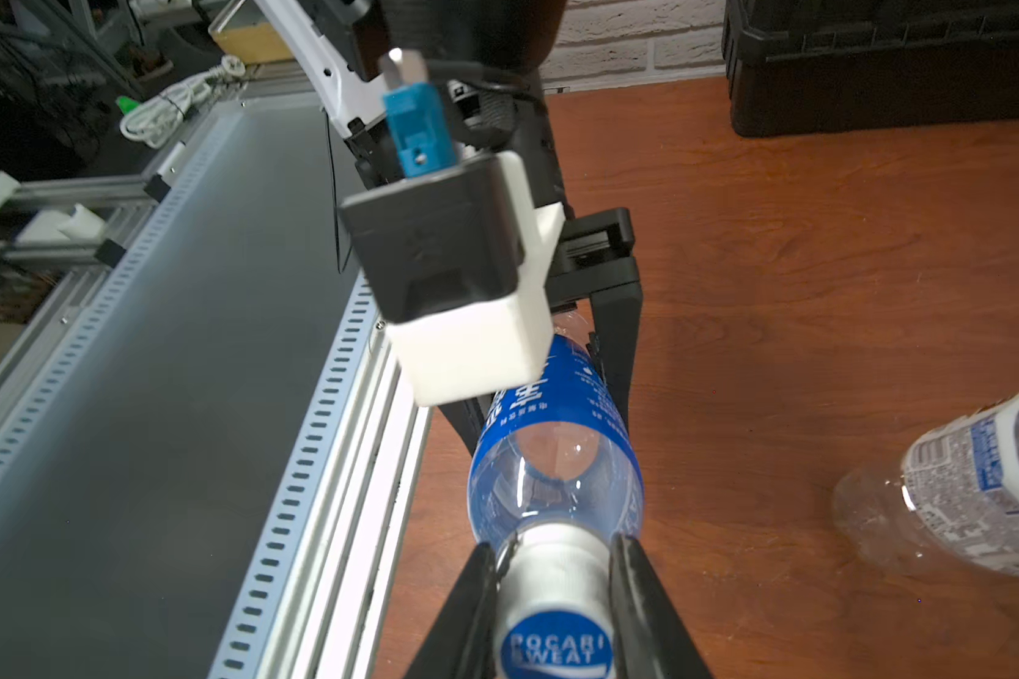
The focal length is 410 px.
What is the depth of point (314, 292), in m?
0.479
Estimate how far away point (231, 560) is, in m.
0.359
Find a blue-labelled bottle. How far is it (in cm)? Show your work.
Position in the image: (556, 487)
Edge pixels: (471, 526), (642, 496)
Apparent size = sqrt((642 - 471)^2 + (526 - 496)^2) = 174 px
Physical size ≈ 4.7 cm
Distance = focal length * physical size / apparent size = 410 * 4.7 / 174 = 11.1 cm
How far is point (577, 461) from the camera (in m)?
0.109
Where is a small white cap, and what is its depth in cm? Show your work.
Position in the image: (552, 632)
Edge pixels: (496, 615), (610, 611)
Apparent size = sqrt((610 - 496)^2 + (615 - 611)^2) = 114 px
Physical size ≈ 2.2 cm
Distance = focal length * physical size / apparent size = 410 * 2.2 / 114 = 7.9 cm
